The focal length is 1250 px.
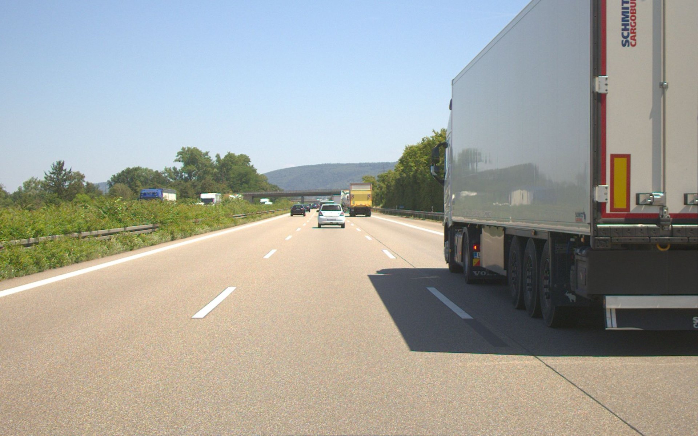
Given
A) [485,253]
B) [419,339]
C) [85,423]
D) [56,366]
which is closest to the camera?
[85,423]

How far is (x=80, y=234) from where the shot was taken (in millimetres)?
31560

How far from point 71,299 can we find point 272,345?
6.79 meters

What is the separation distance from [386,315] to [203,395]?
7055 millimetres

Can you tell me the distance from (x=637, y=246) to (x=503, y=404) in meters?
2.26

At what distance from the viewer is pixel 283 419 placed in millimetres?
8730

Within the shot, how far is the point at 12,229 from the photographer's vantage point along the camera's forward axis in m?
26.2

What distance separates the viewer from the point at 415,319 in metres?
16.0

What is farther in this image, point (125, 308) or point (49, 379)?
point (125, 308)

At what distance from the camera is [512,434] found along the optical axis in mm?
8159

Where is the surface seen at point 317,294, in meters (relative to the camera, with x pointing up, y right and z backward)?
(-1.32, -0.47, -20.40)

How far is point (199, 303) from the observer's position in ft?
61.2

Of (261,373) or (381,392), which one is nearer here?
(381,392)

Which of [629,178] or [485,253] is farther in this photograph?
[485,253]

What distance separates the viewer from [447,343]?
1345 cm

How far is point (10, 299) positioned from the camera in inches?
762

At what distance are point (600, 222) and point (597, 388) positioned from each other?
5.13ft

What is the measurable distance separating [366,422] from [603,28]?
5190 millimetres

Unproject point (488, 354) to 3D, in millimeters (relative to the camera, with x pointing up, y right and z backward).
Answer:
(-1406, 1418, -12477)

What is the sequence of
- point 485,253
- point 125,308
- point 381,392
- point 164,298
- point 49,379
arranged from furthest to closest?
point 485,253, point 164,298, point 125,308, point 49,379, point 381,392

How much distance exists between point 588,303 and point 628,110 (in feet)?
9.76

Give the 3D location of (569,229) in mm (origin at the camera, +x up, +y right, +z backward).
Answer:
(-168, 2439, -13664)

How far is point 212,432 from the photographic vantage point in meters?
8.23
